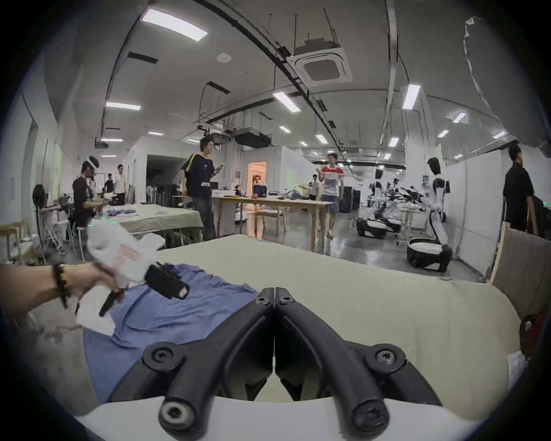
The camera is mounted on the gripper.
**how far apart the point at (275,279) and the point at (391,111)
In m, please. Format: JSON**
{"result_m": 7.24}

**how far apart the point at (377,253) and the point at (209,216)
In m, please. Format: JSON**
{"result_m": 2.90}

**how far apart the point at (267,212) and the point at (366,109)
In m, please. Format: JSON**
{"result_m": 6.05}

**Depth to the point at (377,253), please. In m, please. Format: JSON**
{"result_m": 2.35}

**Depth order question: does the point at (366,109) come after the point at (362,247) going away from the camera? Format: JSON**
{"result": true}

